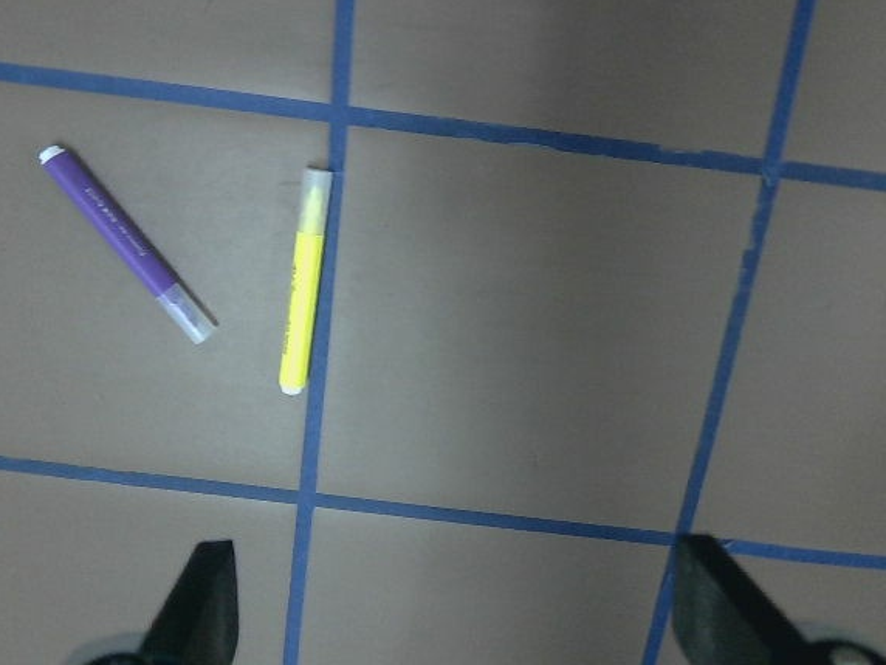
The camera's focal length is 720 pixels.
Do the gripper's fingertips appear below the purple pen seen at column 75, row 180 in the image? yes
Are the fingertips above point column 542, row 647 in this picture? yes
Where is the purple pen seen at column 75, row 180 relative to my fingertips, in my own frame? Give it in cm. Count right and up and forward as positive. (-18.9, 9.3, 24.4)
